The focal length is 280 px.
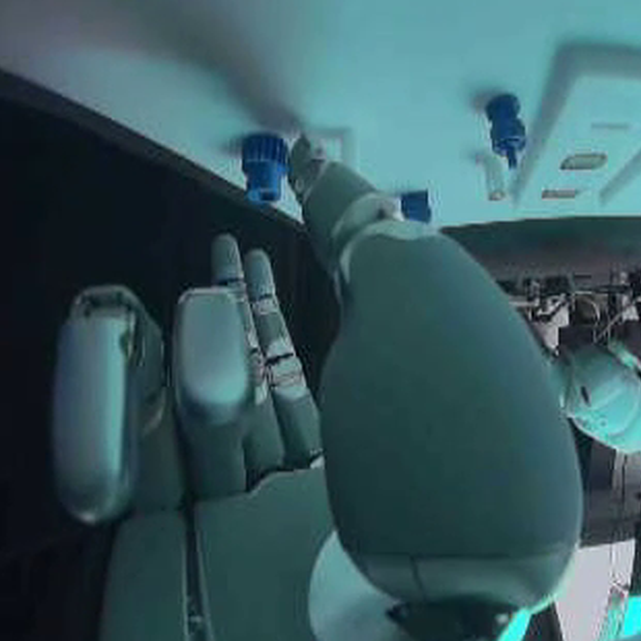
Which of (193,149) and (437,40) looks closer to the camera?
(437,40)

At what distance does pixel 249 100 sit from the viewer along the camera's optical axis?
9.2 centimetres

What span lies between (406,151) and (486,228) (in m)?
0.147

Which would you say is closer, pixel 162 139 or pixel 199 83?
pixel 199 83

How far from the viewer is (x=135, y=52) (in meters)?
0.062

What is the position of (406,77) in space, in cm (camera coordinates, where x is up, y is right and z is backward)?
(6.7, 2.9, -7.9)

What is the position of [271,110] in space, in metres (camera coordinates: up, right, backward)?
(0.067, -0.020, -0.099)

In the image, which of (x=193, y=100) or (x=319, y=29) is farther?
(x=193, y=100)

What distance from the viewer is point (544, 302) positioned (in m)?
1.156

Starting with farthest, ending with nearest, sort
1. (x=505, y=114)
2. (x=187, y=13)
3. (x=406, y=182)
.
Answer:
1. (x=406, y=182)
2. (x=505, y=114)
3. (x=187, y=13)

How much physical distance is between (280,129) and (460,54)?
0.076 metres

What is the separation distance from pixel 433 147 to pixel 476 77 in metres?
0.046

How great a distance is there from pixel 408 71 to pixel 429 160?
60mm

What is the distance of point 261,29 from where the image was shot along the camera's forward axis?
0.063 meters

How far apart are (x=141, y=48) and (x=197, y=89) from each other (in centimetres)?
2.5

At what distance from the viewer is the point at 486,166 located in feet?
0.399

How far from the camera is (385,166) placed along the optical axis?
0.140m

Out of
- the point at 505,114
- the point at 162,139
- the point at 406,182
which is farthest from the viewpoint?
the point at 406,182

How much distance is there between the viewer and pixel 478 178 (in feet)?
0.461

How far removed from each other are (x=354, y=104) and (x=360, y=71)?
0.054 feet

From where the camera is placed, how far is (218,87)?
0.276 ft

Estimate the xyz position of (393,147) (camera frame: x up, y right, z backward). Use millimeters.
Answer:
(67, 35, -122)

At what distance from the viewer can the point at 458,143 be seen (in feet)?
0.367
